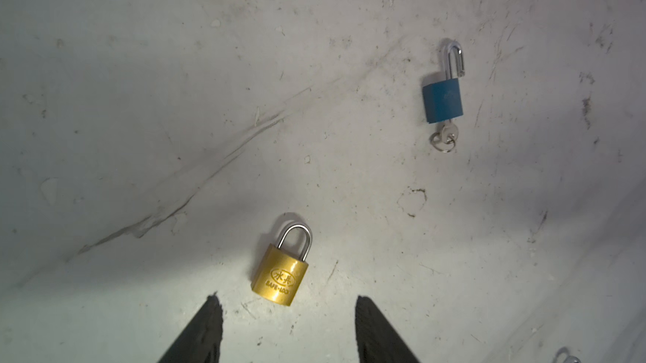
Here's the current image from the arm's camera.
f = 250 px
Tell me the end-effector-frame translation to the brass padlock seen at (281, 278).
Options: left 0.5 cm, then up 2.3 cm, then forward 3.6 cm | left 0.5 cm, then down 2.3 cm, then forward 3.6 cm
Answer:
left 0.5 cm, then down 2.3 cm, then forward 3.6 cm
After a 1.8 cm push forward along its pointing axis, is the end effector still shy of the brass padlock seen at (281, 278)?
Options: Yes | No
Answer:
Yes
